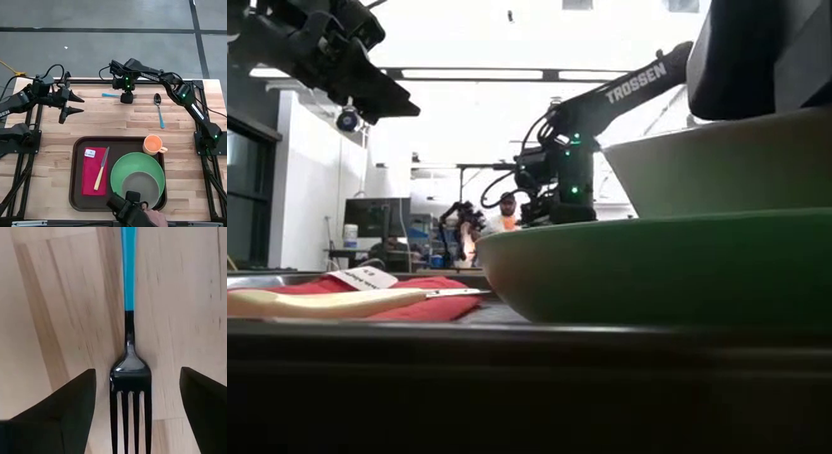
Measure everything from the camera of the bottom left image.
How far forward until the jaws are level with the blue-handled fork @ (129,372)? The approach-axis offset between the TCP and the blue-handled fork @ (129,372) is 1.0 centimeters.
